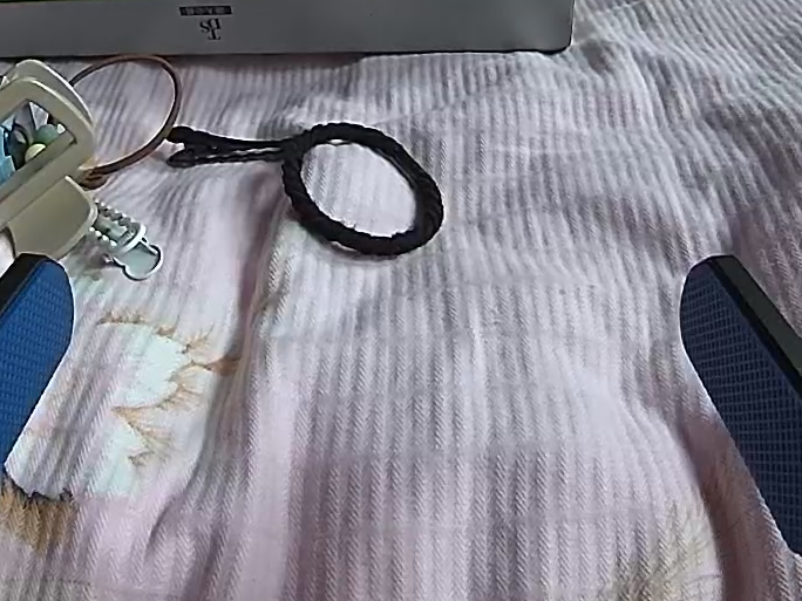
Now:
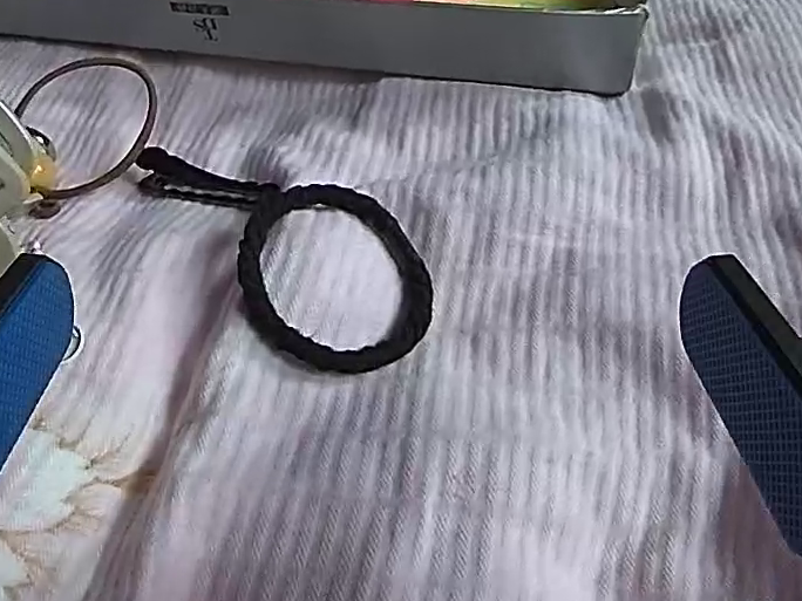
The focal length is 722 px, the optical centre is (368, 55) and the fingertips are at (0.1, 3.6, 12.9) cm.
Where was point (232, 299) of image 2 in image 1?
[281, 211]
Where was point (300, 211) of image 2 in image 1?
[324, 144]
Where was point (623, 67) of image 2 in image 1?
[562, 26]
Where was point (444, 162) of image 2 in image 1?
[428, 108]
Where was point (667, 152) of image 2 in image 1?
[609, 79]
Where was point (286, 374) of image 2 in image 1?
[336, 261]
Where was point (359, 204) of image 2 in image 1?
[369, 137]
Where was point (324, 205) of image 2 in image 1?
[341, 140]
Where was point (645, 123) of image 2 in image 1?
[586, 63]
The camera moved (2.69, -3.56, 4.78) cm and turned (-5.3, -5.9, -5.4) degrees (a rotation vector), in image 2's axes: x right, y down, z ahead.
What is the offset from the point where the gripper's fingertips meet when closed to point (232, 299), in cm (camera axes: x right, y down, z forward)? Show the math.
In image 1: (281, 211)
Lens distortion: small
With the camera's turn undone = (281, 211) rotated by (5.3, 5.9, 5.4) degrees = (346, 136)
Parallax in y = 136 - 299 = -163 px
Pixels from centre = 136 - 55 = 81 px
Depth = (focal length * move down - pixels from centre * move ahead) / parallax = (722 * (-3.56) - 81 * 4.78) / (-163) = (-2570.32 - 387.18) / (-163) = -2957.5 / (-163) = 18.1 cm
Right of the camera ≈ -3.6 cm
Down from the camera ≈ 6.5 cm
From the fingertips = (right, down, depth) - fingertips = (-3.6, 6.5, 18.1) - (0.1, 3.6, 12.9) = (-3.7, 2.9, 5.2) cm
Between the fingers? no
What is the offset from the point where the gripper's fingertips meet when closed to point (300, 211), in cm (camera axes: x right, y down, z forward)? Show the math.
In image 1: (324, 144)
Lens distortion: small
With the camera's turn undone = (324, 144) rotated by (5.3, 5.9, 5.4) degrees = (393, 76)
Parallax in y = 76 - 211 = -135 px
Pixels from centre = 76 - 55 = 21 px
Depth = (focal length * move down - pixels from centre * move ahead) / parallax = (722 * (-3.56) - 21 * 4.78) / (-135) = (-2570.32 - 100.38) / (-135) = -2670.7 / (-135) = 19.8 cm
Right of the camera = (x - centre x) * depth / focal length = (300 - 368) * 19.8 / 722 = -1.9 cm
Down from the camera = (y - centre y) * depth / focal length = (211 - 55) * 19.8 / 722 = 4.3 cm
From the fingertips = (right, down, depth) - fingertips = (-1.9, 4.3, 19.8) - (0.1, 3.6, 12.9) = (-2.0, 0.7, 6.9) cm
Between the fingers? no
